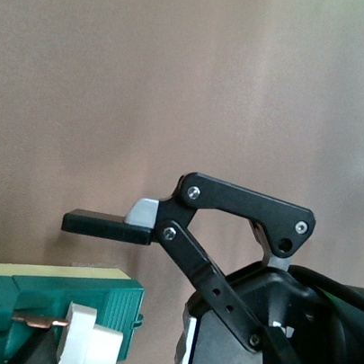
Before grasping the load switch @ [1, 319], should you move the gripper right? No
